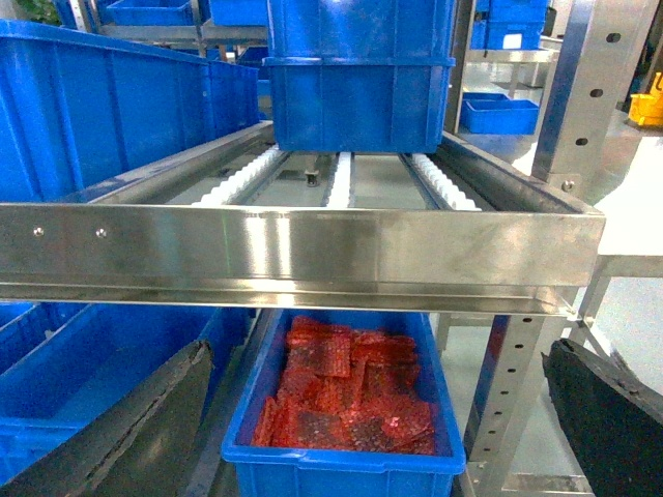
Query: What length does the large blue bin at (335, 106) have? In inches, please. Leave out the unit.
Result: 12.8
Query: How wide is the large blue bin at (335, 106), so I know how far to open the claw? In inches, please. Leave out the unit.
Result: 6.4
